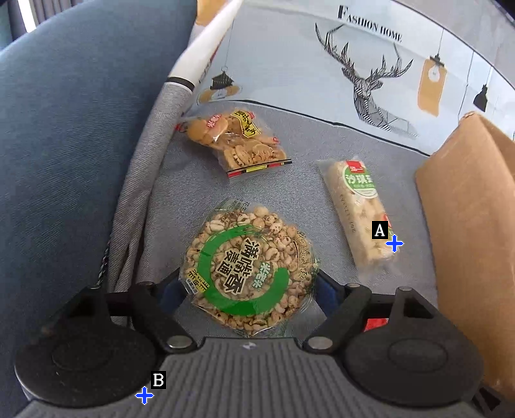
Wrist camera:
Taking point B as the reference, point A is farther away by 14.9 cm.
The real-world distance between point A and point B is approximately 21.4 cm.
